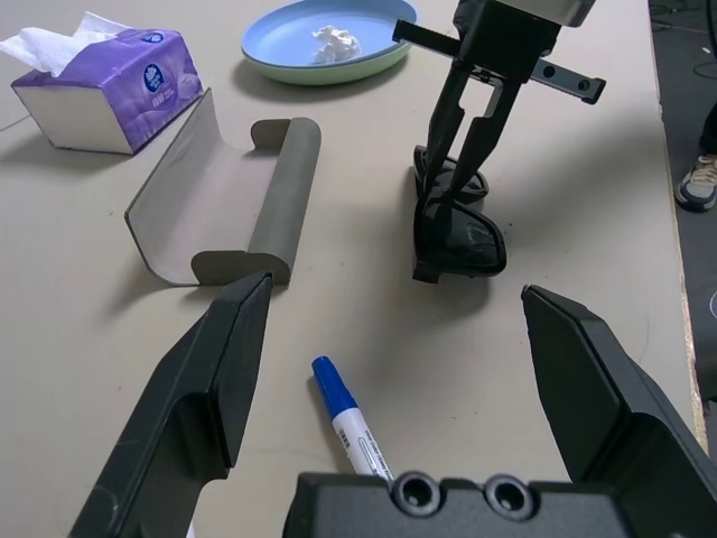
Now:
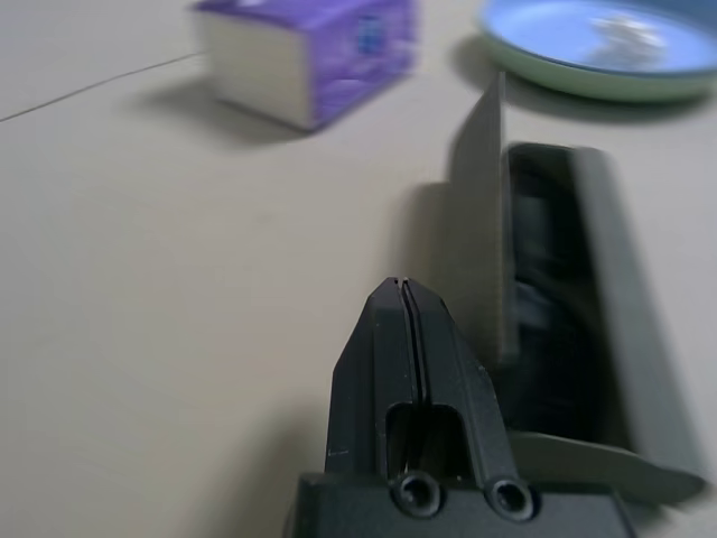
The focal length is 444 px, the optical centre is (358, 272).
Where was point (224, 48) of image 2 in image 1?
[48, 109]
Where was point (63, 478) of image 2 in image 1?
[18, 373]
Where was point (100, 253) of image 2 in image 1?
out of view
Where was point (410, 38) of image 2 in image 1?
[192, 71]
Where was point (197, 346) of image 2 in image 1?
[83, 292]
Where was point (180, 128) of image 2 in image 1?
[32, 174]
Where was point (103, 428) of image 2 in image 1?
[35, 346]
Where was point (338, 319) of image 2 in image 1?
[169, 254]
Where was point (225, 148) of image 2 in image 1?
[71, 179]
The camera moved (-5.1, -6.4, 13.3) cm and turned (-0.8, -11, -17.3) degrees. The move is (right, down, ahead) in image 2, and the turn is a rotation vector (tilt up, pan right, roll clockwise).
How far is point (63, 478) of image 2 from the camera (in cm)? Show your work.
Match in image 1: (18, 373)
Lens distortion: small
Corrected for the turn = (18, 373) rotated by (0.8, 11, 17.3) degrees = (125, 274)
Disparity in y = 274 − 478 = -204 px
Pixels from centre = 274 − 272 = 2 px
Depth = (focal length × move down − pixels from centre × move ahead) ÷ disparity = (444 × (-6.4) − 2 × 13.3) ÷ (-204) = (-2841.6 − 26.6) ÷ (-204) = -2868.2 ÷ (-204) = 14.1 cm
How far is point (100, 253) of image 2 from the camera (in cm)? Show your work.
Match in image 1: out of view, so can't triangulate
Depth by eye ≈ 20.7 cm
